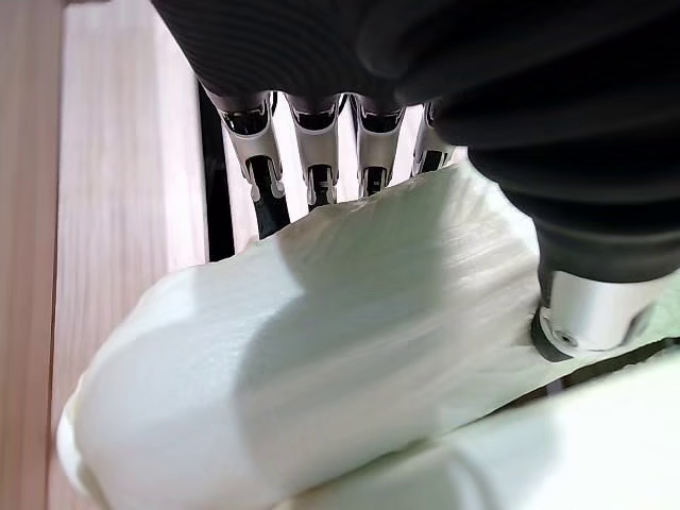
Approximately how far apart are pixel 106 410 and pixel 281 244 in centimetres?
6.8

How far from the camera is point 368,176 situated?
13.6cm

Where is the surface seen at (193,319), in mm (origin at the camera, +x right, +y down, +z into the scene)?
(-48, 14, 104)

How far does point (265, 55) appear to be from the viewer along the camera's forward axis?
68mm

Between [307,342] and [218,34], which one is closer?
[218,34]

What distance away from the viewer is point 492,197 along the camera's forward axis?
11.2 centimetres

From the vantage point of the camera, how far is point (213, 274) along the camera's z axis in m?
0.115

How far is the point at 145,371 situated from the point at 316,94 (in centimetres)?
8.9

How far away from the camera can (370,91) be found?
0.079m

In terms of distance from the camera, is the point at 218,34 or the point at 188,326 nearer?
the point at 218,34

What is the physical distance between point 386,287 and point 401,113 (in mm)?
59

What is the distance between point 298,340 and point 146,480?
0.054 meters

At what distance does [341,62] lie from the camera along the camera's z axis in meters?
0.067

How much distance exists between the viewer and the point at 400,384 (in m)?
0.098

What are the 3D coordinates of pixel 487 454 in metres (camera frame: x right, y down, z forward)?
(0.039, 0.050, 0.093)

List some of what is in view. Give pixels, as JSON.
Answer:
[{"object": "white stalk", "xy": [319, 352]}]

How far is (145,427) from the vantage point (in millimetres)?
92
